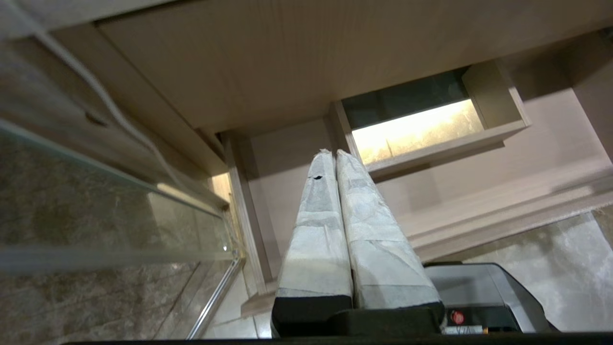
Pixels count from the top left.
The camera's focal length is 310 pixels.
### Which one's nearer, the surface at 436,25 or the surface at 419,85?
surface at 436,25

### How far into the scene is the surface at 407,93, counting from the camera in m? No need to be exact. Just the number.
0.88

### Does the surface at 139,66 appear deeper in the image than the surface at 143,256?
No.

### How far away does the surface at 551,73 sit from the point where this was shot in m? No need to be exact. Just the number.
0.85

